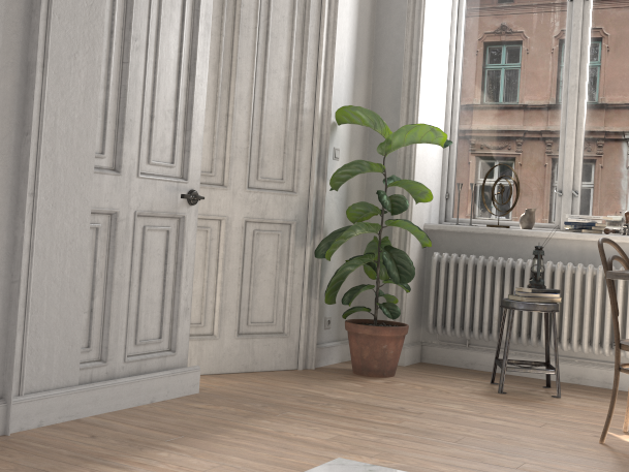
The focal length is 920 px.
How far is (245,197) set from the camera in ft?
17.5

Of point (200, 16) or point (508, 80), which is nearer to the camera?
point (200, 16)

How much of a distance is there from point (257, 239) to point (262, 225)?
86 mm

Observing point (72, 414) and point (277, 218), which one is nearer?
point (72, 414)

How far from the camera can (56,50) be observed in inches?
147

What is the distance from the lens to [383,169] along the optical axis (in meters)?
5.61

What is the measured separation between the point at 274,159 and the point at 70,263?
6.03 feet

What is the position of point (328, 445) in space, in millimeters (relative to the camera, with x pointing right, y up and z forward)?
(60, -851, 3766)

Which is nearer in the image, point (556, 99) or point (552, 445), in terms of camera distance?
point (552, 445)

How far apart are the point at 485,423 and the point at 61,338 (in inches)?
78.4

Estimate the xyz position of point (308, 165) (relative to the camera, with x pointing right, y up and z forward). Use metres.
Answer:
(-0.04, 0.43, 5.58)

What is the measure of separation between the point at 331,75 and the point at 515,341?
2.03 m

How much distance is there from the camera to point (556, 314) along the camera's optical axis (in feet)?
18.5

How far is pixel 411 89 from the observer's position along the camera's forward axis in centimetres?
604

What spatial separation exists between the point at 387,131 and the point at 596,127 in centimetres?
143

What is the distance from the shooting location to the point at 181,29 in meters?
4.48

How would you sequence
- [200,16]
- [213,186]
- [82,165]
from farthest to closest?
[213,186] → [200,16] → [82,165]

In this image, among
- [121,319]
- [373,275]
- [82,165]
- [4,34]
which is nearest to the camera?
[4,34]

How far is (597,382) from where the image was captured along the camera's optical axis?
566 cm

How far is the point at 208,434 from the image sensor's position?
3832 mm

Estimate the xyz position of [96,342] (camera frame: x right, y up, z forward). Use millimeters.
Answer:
(-970, -472, 4123)

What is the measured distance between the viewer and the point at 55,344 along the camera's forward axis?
3.85 meters

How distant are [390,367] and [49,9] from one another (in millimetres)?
2941
